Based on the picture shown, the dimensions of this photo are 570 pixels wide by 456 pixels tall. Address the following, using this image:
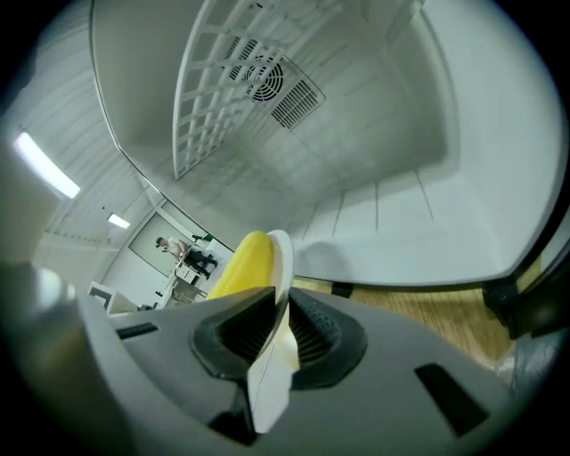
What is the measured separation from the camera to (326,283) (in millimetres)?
183

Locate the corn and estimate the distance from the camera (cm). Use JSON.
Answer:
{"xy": [242, 263], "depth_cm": 13.5}

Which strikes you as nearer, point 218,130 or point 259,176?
point 218,130

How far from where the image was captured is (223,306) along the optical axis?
6.7 cm

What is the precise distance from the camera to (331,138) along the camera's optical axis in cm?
21.1

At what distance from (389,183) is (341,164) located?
0.103 metres

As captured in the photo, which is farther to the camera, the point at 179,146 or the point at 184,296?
the point at 184,296

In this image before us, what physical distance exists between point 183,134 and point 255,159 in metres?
0.205

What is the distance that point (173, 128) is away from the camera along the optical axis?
0.108 metres

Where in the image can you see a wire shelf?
[223,81]

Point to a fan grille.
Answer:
(263,76)

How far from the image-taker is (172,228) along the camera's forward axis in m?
3.827

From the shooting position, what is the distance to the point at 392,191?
0.159 metres

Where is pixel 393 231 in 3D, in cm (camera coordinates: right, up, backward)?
(12.2, -0.6, -12.8)

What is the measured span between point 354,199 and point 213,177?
0.930 ft

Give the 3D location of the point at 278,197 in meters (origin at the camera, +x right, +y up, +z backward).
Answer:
(-0.018, 0.077, -0.362)

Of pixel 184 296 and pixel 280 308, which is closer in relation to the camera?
pixel 280 308

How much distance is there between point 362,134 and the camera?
0.181 metres

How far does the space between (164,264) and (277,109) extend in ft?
17.341

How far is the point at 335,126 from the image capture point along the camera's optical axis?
0.627 feet
